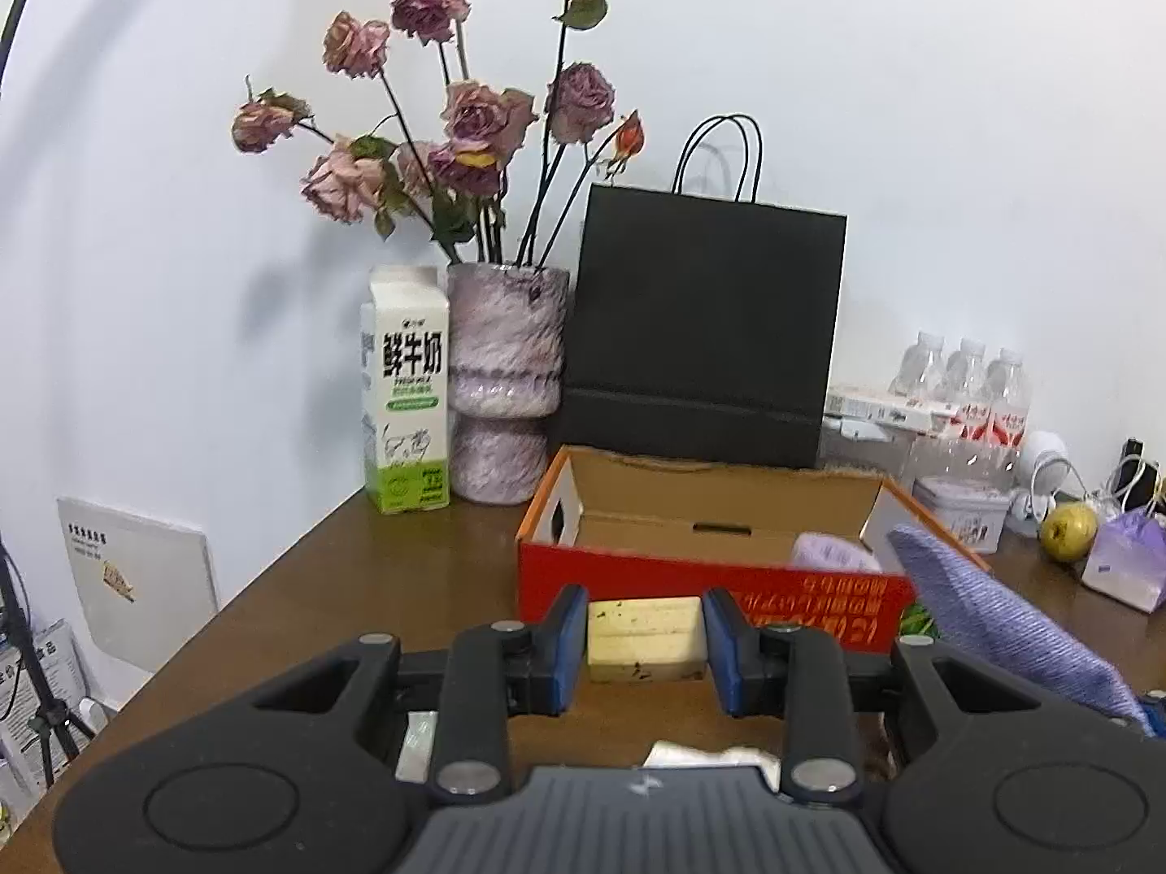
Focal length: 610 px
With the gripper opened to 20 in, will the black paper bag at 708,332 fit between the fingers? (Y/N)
Y.
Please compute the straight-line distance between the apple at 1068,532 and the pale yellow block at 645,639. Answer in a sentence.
From the apple at 1068,532 to the pale yellow block at 645,639 it is 24.5 in.
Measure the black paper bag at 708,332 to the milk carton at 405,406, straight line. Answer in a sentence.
The actual distance between the black paper bag at 708,332 and the milk carton at 405,406 is close to 11.4 in.
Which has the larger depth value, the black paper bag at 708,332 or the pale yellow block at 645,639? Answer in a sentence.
Depth comparison of the black paper bag at 708,332 and the pale yellow block at 645,639: the farther is the black paper bag.
